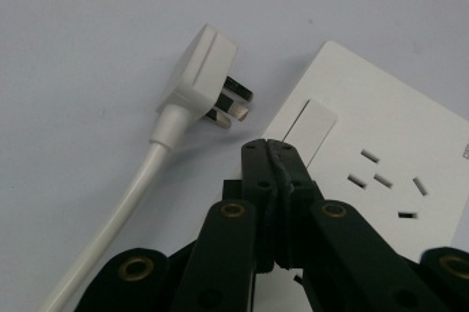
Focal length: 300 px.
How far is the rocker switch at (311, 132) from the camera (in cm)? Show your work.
Real size ≈ 1.3 cm
Edges: (295, 122), (322, 140)
Apparent size = sqrt((322 - 295)^2 + (140 - 122)^2) = 32 px
Distance from the camera = focal length * real size / apparent size = 300 * 1.3 / 32 = 12.2 cm
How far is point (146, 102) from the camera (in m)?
0.143
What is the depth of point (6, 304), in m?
0.113
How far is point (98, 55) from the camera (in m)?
0.148
